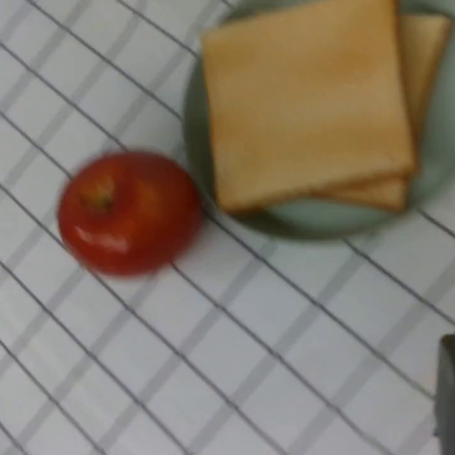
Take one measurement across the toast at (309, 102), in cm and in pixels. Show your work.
True size ~ 11.5 cm
Opposite edges: (209, 115), (403, 91)
Size in pixels = sqrt((403 - 209)**2 + (115 - 91)**2) = 195 px
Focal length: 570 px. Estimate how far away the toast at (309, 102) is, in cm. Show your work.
Depth = focal length * true size / size in pixels = 570 * 11.5 / 195 = 33.6 cm
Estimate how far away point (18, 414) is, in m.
0.40
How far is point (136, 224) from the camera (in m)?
0.31
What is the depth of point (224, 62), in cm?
34.8
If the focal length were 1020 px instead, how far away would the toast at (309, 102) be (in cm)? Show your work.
Depth = focal length * true size / size in pixels = 1020 * 11.5 / 195 = 60.2 cm
